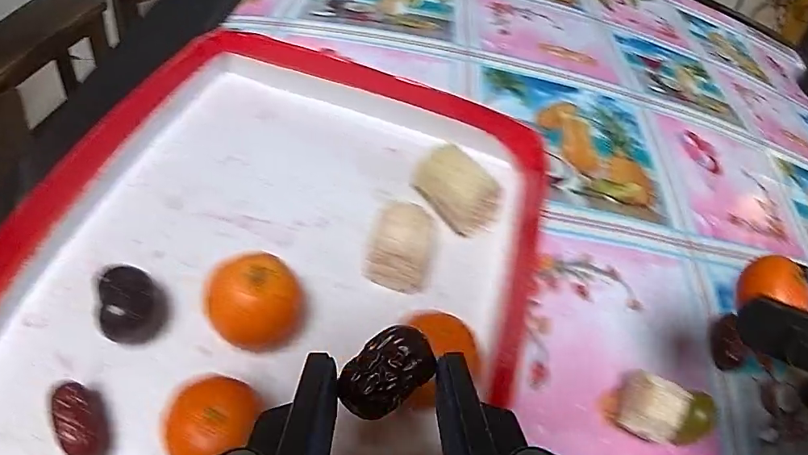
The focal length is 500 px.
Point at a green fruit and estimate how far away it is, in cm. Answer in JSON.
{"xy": [701, 415], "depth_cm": 17.2}
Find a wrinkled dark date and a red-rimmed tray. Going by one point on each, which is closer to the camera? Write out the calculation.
Wrinkled dark date: pixel (397, 360), depth ≈ 11.9 cm
Red-rimmed tray: pixel (79, 218), depth ≈ 20.3 cm
Compare the depths: 11.9 < 20.3
Answer: wrinkled dark date
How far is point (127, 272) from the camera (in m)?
0.17
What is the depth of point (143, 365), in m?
0.17
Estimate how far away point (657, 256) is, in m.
0.26
